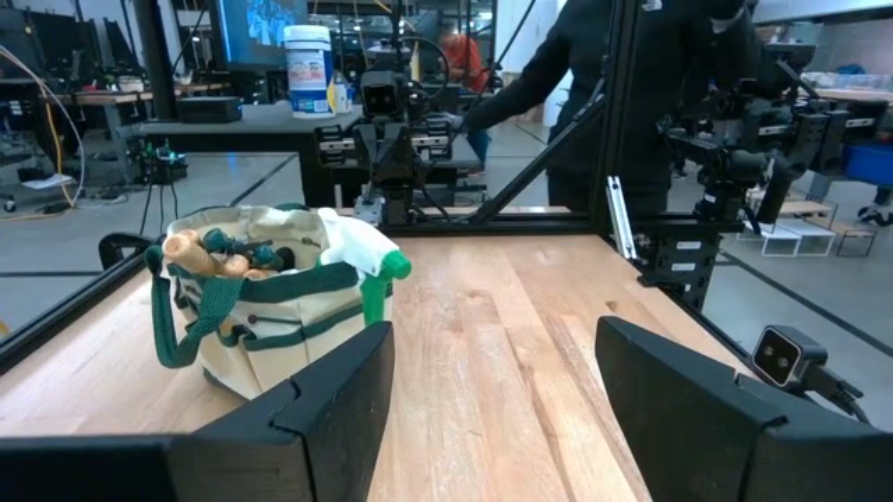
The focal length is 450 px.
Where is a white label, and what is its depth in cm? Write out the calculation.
Position in the image: (304, 57)
Edge pixels: (307, 50), (307, 89)
Size in pixels = 89 - 50 = 39 px
Real size ≈ 8.7 cm
Depth = focal length × real size / size in pixels = 450 × 8.7 / 39 = 100.4 cm
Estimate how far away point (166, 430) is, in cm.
35.4
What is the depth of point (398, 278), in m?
0.26
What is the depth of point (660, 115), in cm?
87.3
